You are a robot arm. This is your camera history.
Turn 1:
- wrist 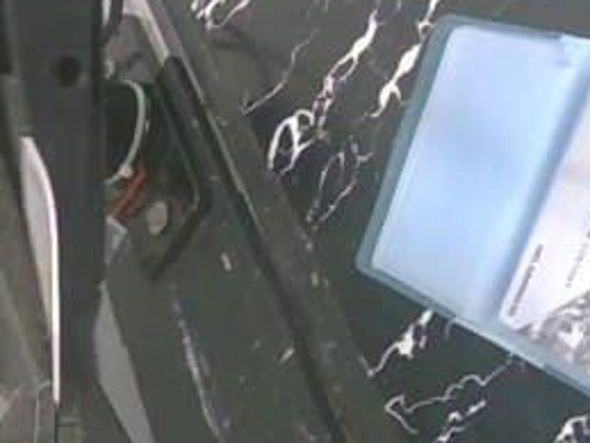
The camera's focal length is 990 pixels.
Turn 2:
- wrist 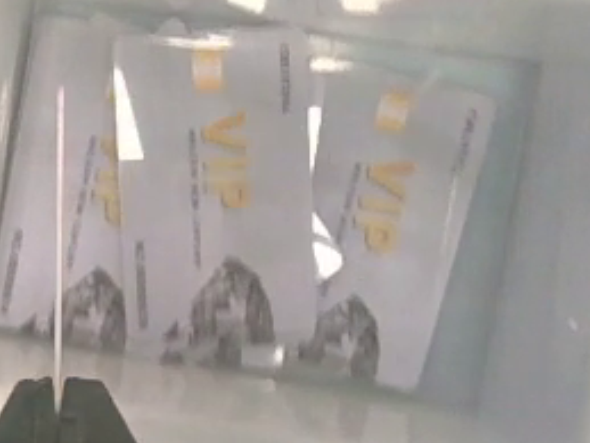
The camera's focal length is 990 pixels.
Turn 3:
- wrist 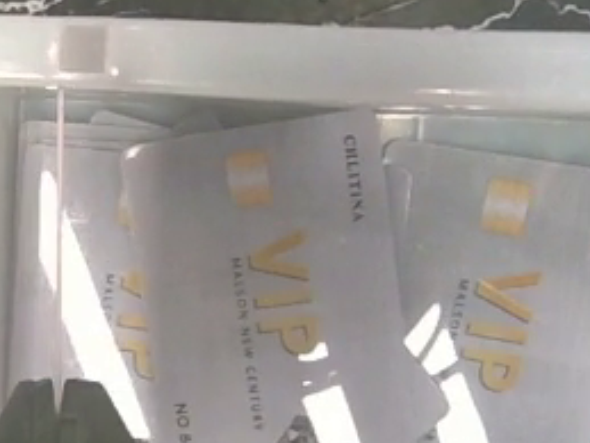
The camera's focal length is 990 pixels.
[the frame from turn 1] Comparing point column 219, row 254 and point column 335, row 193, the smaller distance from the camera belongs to point column 335, row 193.
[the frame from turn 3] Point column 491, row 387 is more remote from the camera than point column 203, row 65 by 3.2 in.
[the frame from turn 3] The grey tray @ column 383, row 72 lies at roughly 5.7 in from the camera.
